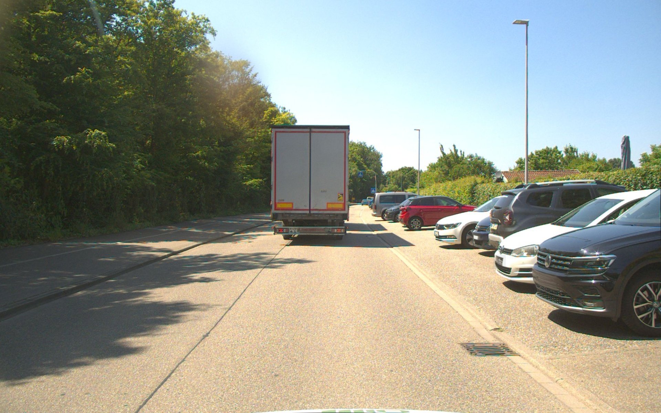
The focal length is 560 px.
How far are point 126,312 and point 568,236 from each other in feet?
19.2

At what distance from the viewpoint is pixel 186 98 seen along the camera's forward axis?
29.8 m

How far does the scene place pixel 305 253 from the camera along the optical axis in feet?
48.6

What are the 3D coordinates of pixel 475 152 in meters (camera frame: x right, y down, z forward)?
(11.47, -3.93, 45.49)

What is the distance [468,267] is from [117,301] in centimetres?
678

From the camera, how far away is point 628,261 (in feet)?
19.4

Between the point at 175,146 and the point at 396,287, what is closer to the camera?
the point at 396,287

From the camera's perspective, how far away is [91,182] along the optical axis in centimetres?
2139

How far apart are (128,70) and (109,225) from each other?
655cm

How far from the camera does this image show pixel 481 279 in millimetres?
9899

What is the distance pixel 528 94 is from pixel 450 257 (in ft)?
41.6

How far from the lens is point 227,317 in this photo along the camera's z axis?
7070 millimetres

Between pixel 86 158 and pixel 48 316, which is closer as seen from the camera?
pixel 48 316

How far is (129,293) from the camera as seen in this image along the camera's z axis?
9270 millimetres

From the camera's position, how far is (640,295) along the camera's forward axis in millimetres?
5975

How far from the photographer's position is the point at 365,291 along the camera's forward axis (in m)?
9.01

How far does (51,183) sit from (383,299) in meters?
16.7

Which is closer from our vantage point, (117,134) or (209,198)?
(117,134)

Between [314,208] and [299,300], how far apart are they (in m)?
9.60

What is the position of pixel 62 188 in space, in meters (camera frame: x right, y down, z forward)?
(-11.52, -0.58, 23.43)

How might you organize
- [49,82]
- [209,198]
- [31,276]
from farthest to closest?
[209,198]
[49,82]
[31,276]

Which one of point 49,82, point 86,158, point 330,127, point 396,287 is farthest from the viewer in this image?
point 49,82

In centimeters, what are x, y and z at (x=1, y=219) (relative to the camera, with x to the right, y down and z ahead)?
(-994, 47, 1653)
